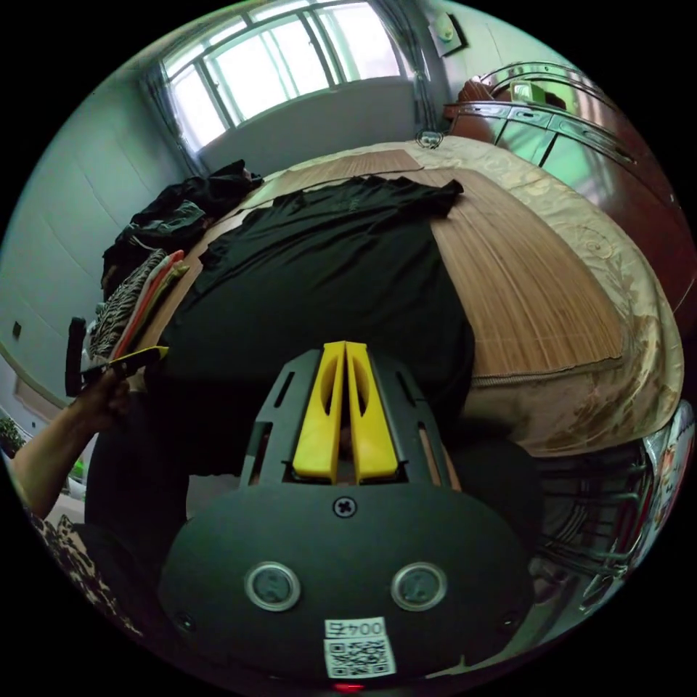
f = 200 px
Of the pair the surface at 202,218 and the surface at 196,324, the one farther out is the surface at 202,218.
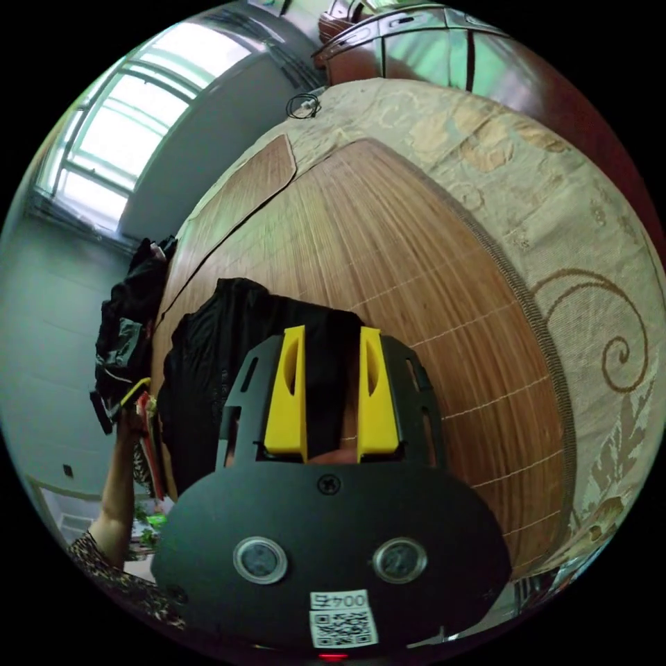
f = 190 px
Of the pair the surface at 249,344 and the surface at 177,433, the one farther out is the surface at 177,433.
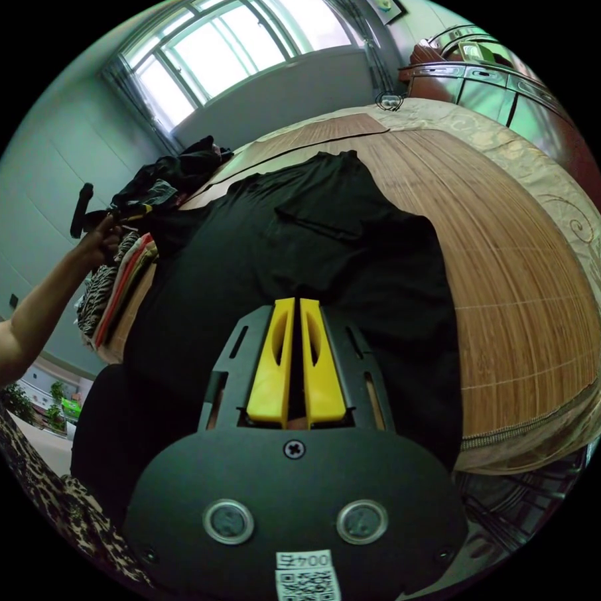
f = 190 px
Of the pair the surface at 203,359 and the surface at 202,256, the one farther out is the surface at 202,256.
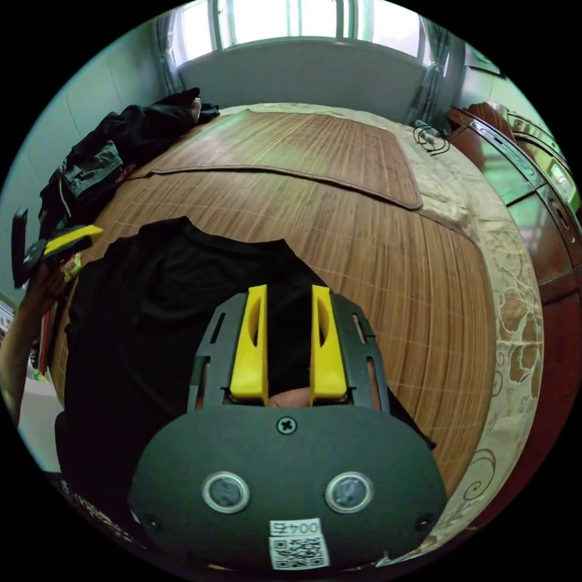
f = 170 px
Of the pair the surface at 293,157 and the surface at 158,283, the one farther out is the surface at 293,157.
